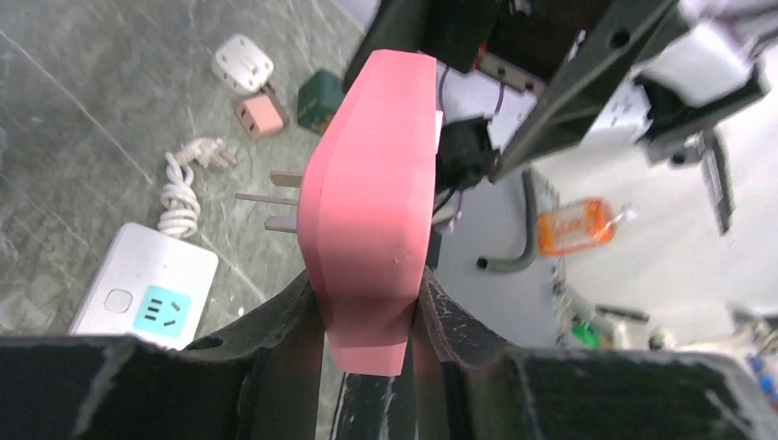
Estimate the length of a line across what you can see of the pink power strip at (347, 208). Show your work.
True size ≈ 2.8 cm
Edges: (299, 203), (430, 218)
Size in the image = √((430 − 299)² + (218 − 203)²) = 132 px
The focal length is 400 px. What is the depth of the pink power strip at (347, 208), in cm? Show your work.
Depth = focal length × true size ÷ size in the image = 400 × 2.8 ÷ 132 = 8.5 cm
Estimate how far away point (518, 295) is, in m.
0.76
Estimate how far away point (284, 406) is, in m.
0.08
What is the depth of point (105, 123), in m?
0.34
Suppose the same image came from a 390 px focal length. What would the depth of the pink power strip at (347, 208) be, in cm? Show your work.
Depth = focal length × true size ÷ size in the image = 390 × 2.8 ÷ 132 = 8.3 cm
